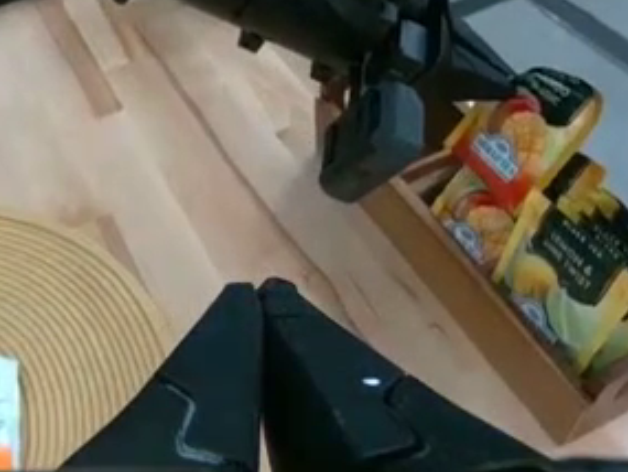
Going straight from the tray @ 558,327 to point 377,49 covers 6.1 in.
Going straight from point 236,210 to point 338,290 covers 3.5 in.
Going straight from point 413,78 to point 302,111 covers 7.8 in.
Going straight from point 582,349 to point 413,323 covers 3.8 in.
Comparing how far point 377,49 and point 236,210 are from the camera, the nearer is point 377,49.
